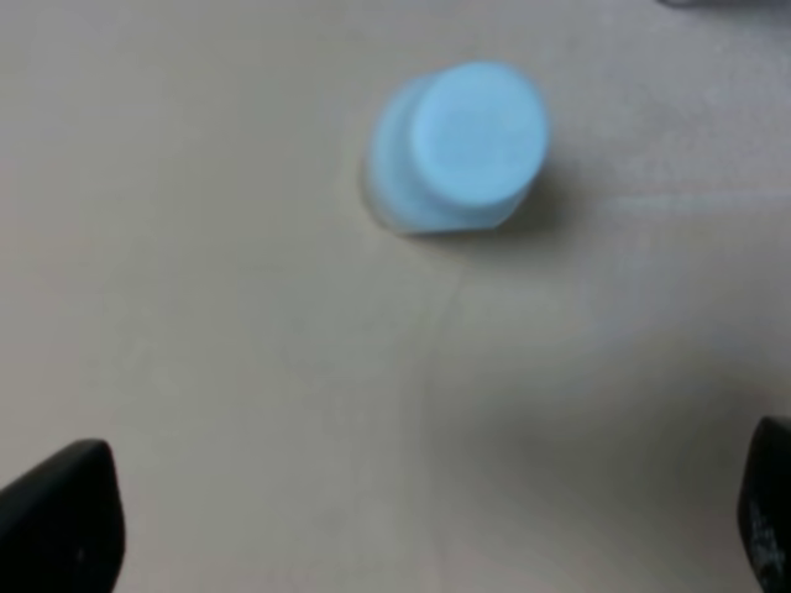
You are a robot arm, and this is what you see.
(1) Along the approach vector, what's the offset from the TCP to the cap @ x=476, y=130? Use a full sentence.
Solution: Moving straight along its axis, the tool tip reaches the level of the cap @ x=476, y=130 after 91 mm.
(2) Shift needed to aim at the cap @ x=476, y=130, excluding any forward motion? Use a full sentence.
Solution: The sideways and vertical offset from the gripper's axis to the cap @ x=476, y=130 is 16 mm right and 41 mm up.
